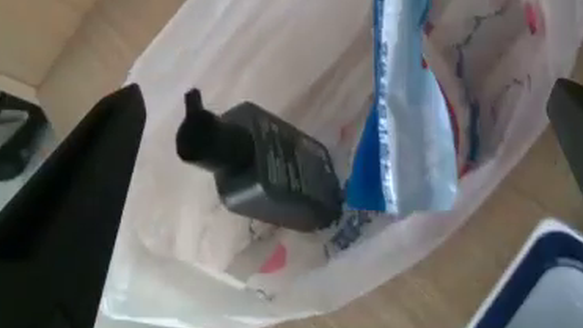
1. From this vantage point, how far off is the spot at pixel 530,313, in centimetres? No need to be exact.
24cm
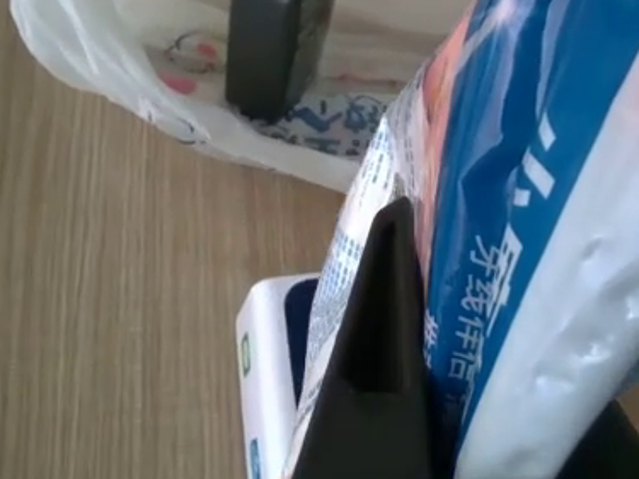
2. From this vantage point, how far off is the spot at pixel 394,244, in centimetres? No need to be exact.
9cm
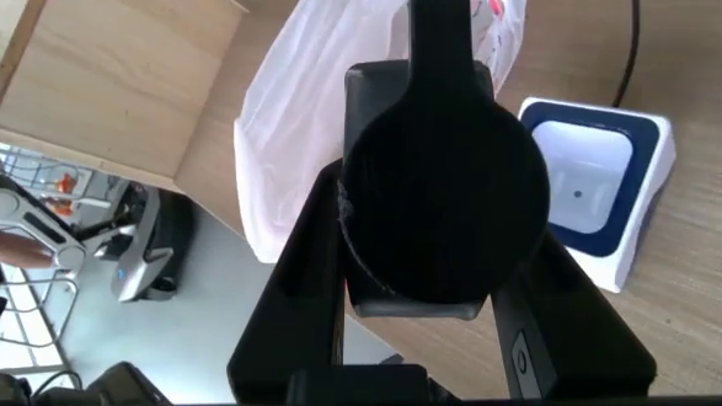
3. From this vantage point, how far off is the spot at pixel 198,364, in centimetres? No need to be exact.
182cm
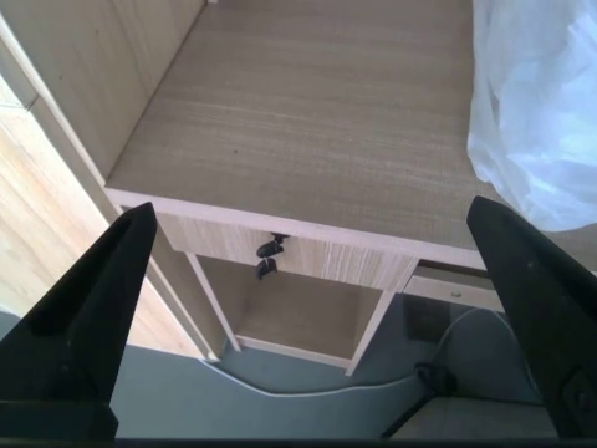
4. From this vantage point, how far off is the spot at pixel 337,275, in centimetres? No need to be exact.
48cm
